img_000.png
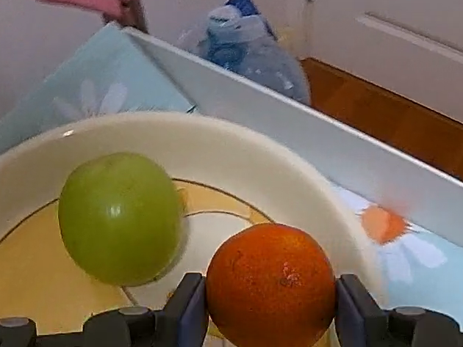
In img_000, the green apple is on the left.
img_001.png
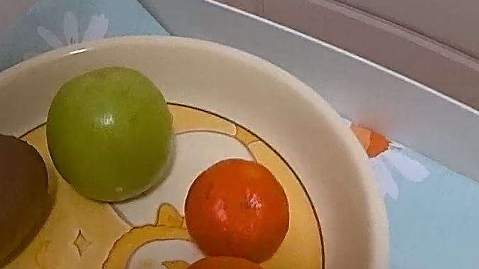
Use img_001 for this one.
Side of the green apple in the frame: left.
